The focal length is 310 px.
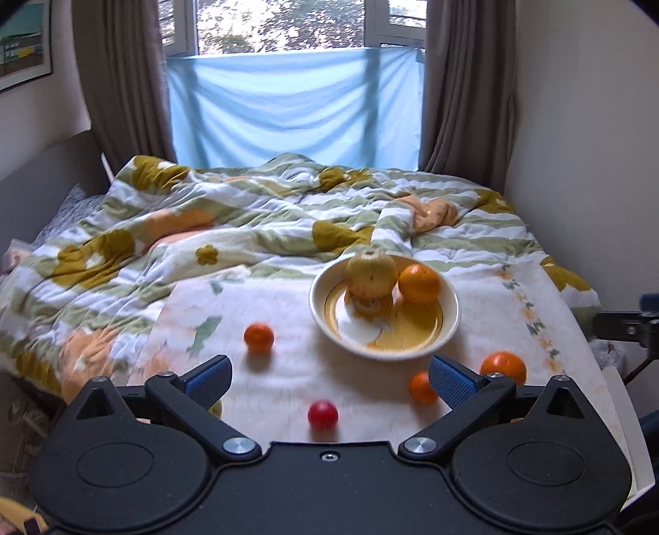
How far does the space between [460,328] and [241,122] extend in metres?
1.485

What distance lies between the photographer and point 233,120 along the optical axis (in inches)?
53.84

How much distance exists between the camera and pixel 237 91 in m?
1.269

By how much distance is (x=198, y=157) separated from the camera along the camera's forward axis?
1.476m

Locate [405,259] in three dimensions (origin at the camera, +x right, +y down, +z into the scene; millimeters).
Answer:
(115, -43, 456)

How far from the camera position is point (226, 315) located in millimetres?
414

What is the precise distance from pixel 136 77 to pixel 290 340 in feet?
4.846

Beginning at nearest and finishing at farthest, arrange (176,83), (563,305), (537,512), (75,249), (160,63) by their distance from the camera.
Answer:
(537,512) < (563,305) < (75,249) < (160,63) < (176,83)

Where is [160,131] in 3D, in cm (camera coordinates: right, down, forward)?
(-83.9, -77.3, 120.8)

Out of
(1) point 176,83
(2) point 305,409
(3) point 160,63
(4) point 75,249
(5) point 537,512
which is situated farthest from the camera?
(1) point 176,83

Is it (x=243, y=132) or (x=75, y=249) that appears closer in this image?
(x=75, y=249)

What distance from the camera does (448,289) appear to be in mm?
404

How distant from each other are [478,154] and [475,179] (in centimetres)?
14.3

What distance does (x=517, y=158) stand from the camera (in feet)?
3.737

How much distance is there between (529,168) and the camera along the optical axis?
1058 mm

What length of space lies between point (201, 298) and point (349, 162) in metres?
1.316

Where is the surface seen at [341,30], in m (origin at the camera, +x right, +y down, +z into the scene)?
(0.054, -1.253, 1.104)

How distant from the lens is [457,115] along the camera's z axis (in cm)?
118.1

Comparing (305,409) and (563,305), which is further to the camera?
(563,305)

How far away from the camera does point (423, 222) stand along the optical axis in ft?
3.037

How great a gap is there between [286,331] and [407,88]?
4.754 ft

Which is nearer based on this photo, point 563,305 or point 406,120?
point 563,305

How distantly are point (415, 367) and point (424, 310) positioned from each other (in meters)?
0.092
